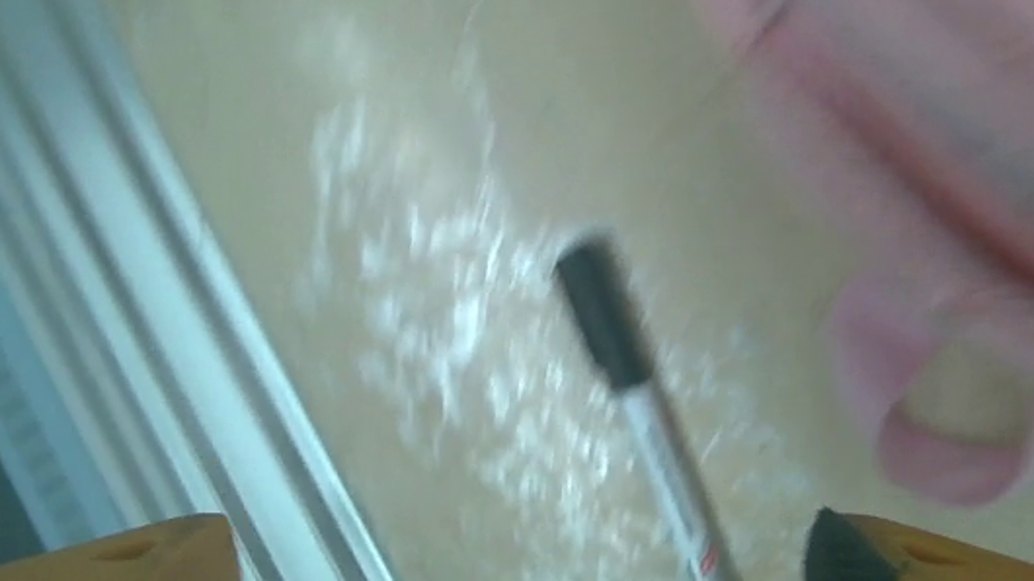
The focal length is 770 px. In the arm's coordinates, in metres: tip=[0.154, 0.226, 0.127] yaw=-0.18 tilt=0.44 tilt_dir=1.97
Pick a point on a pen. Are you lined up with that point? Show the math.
Pen: at (588, 271)
Where the gripper would land: (637, 360)
Offset right in the image: about -0.013 m
Offset up in the image: about 0.023 m
Image right, in the arm's axes = (cos(yaw), sin(yaw)) = (cos(-0.18), sin(-0.18)) = (0.984, -0.179)
Image up, in the arm's axes = (-sin(yaw), cos(yaw)) = (0.179, 0.984)
Move = offset right * image right + offset up * image up = -0.013 * (0.984, -0.179) + 0.023 * (0.179, 0.984) = (-0.009, 0.025) m
Target = tip + move = (0.154, 0.226) + (-0.009, 0.025) = (0.145, 0.251) m
Distance to move = sqrt((-0.009)^2 + 0.025^2) = 0.027 m
Lined up (within 0.02 m)? 0.027 >= 0.02, so no
